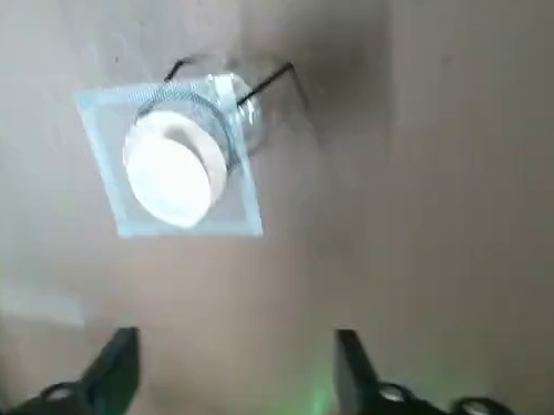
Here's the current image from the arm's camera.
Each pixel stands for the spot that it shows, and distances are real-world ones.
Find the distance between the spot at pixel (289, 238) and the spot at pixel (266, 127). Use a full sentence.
Taking depth into account, the spot at pixel (289, 238) and the spot at pixel (266, 127) are 13.5 cm apart.

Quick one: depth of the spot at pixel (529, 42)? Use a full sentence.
The estimated depth of the spot at pixel (529, 42) from the camera is 34.4 cm.

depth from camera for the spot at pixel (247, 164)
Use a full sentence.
Looking through the camera, the spot at pixel (247, 164) is about 30.9 cm away.

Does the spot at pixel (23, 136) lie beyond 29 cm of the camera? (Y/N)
Y

